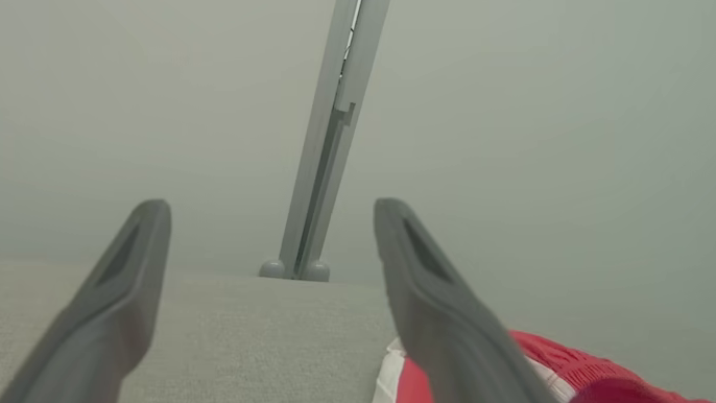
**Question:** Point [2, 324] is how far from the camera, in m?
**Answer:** Approximately 0.317 meters.

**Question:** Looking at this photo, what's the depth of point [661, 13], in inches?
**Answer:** Approximately 32.1 inches.

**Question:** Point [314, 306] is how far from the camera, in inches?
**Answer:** Approximately 18.0 inches.

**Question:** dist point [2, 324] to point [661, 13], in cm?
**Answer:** Approximately 92.7 centimeters.

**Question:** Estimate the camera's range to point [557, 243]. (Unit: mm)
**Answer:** Approximately 933 millimeters.

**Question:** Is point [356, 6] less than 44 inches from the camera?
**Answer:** Yep.

